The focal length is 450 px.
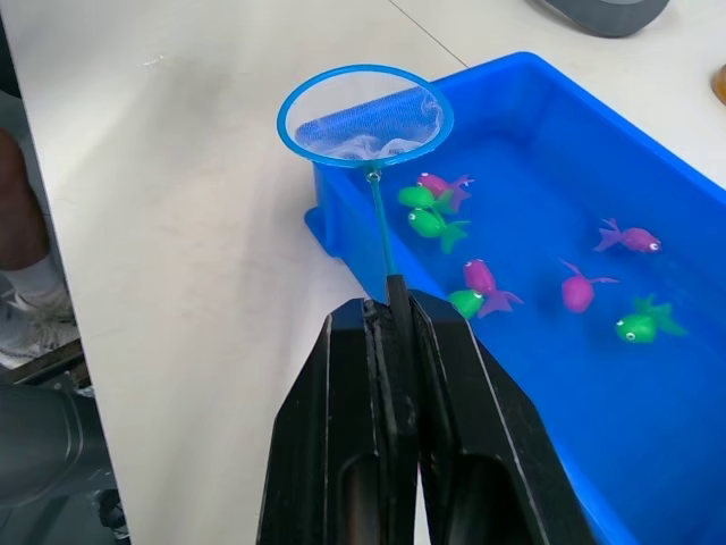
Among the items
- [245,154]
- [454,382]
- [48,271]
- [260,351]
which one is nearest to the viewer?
[454,382]

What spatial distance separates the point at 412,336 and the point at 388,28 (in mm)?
475

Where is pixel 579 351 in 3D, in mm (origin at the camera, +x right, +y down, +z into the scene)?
(124, 47, 254)

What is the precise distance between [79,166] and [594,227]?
382mm

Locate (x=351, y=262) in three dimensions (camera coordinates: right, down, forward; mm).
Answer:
(-8, -4, 283)

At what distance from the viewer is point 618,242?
29.8 cm

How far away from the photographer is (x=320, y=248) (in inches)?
11.83

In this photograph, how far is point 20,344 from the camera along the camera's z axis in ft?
2.898

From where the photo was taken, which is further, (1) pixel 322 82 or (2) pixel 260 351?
(2) pixel 260 351

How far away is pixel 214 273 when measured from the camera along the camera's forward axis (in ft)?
0.953

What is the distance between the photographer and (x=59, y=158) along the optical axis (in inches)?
13.38

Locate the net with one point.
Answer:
[365,114]

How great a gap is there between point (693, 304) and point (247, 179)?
0.310 metres

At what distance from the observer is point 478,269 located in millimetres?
259

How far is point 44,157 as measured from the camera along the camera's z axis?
0.339 meters

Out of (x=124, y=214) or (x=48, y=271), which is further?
(x=48, y=271)

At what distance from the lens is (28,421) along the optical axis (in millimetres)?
343

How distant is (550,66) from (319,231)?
19.5 cm
